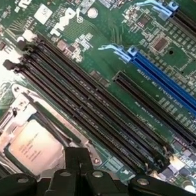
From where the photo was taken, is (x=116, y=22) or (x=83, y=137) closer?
(x=116, y=22)

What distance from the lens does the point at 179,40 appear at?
202 mm

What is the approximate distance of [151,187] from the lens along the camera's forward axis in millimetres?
105

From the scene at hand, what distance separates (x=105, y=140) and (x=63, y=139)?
3.6 cm

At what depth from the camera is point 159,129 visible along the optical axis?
21.9 cm

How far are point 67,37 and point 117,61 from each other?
0.045 meters

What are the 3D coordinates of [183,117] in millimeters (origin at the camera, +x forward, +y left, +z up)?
(215, -65, -15)

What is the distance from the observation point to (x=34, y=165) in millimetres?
234

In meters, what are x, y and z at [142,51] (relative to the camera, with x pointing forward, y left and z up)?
(0.208, -0.033, 0.036)

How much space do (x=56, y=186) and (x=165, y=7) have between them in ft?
0.466

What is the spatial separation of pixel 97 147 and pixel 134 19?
0.110 m

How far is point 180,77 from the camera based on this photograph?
0.684ft

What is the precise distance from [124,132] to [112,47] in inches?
2.80

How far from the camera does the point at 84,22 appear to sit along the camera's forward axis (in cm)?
20.8

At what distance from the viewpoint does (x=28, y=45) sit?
8.05 inches

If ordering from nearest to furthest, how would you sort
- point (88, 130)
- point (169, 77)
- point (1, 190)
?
point (1, 190) → point (169, 77) → point (88, 130)

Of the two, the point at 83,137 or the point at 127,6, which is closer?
the point at 127,6

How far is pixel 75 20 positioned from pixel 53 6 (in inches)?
0.87

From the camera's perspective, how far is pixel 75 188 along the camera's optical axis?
9.9 centimetres

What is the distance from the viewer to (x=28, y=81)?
225mm

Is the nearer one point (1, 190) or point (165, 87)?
point (1, 190)

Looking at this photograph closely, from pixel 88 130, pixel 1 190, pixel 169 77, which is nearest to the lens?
pixel 1 190

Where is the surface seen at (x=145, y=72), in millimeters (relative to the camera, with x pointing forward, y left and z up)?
(202, -35, 19)
